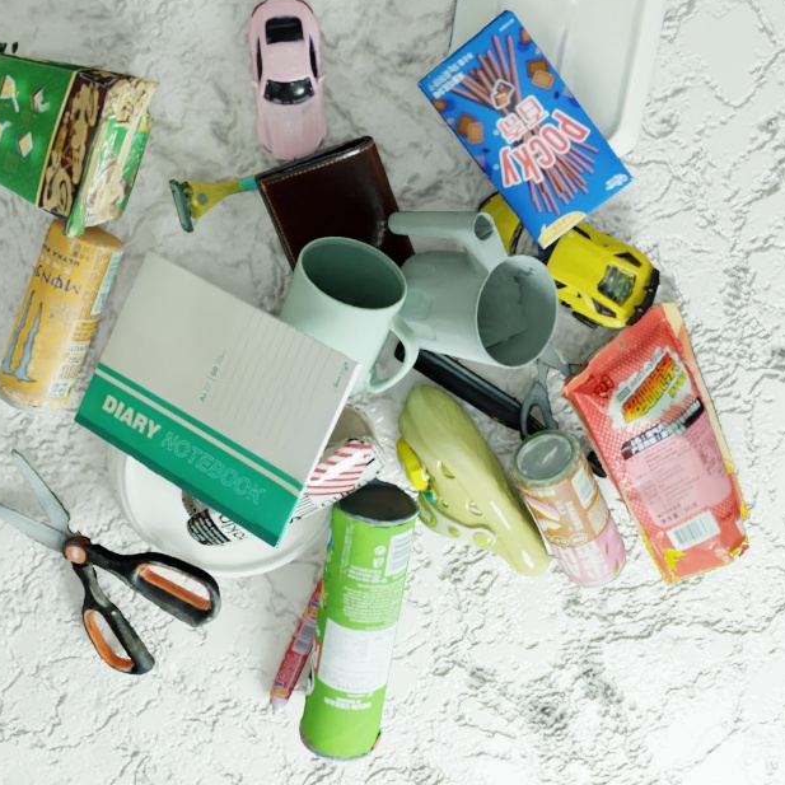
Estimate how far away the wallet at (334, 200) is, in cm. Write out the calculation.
Opposite edges: (358, 137), (403, 264)
True size across the line of sight ≈ 10.4 cm
Size in pixels = √((403 − 358)² + (264 − 137)²) = 135 px
Focal length ≈ 1170 px
Distance = focal length × true size ÷ size in pixels = 1170 × 10.4 ÷ 135 = 90.1 cm
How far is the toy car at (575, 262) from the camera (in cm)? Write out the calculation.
Opposite edges: (496, 193), (631, 324)
True size across the line of sight ≈ 14.8 cm
Size in pixels = √((631 − 496)² + (324 − 193)²) = 188 px
Distance = focal length × true size ÷ size in pixels = 1170 × 14.8 ÷ 188 = 92.1 cm
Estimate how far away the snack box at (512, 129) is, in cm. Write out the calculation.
Opposite edges: (460, 46), (588, 214)
True size across the line of sight ≈ 15.6 cm
Size in pixels = √((588 − 460)² + (214 − 46)²) = 211 px
Distance = focal length × true size ÷ size in pixels = 1170 × 15.6 ÷ 211 = 86.5 cm
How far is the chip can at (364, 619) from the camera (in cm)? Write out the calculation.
Opposite edges: (380, 480), (333, 759)
True size across the line of sight ≈ 23.2 cm
Size in pixels = √((380 − 333)² + (759 − 480)²) = 283 px
Distance = focal length × true size ÷ size in pixels = 1170 × 23.2 ÷ 283 = 95.9 cm
